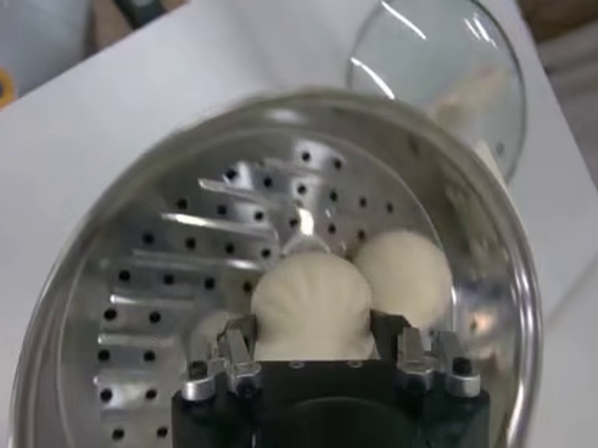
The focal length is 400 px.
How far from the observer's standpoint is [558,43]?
118.7 centimetres

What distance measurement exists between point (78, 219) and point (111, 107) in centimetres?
10.5

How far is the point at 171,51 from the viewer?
384 millimetres

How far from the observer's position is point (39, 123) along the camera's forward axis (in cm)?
34.0

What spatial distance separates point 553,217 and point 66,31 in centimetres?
96.9

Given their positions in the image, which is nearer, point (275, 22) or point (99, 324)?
point (99, 324)

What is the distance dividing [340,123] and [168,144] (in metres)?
0.120

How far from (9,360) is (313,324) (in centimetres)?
28.2

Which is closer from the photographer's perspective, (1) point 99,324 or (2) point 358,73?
(1) point 99,324

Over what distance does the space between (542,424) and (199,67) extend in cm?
57.0

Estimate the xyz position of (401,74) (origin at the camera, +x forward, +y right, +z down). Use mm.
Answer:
(487, 124, -180)

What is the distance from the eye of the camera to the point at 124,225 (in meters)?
0.229

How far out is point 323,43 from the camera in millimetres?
449

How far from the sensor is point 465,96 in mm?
446

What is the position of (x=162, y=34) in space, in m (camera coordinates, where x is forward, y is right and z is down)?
(0.381, -0.130, -0.179)

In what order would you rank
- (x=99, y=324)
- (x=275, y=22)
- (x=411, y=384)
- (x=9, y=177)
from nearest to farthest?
(x=411, y=384), (x=99, y=324), (x=9, y=177), (x=275, y=22)

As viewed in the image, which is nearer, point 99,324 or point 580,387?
point 99,324

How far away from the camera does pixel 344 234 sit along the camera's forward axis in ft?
0.949

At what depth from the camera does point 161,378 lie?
9.33 inches

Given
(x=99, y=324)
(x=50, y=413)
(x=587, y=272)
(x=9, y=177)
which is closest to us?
(x=50, y=413)

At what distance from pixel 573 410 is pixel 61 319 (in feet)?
1.836

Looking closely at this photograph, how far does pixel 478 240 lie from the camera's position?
0.929ft

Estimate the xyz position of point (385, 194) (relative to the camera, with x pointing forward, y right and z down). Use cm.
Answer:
(29.3, 6.3, -2.2)
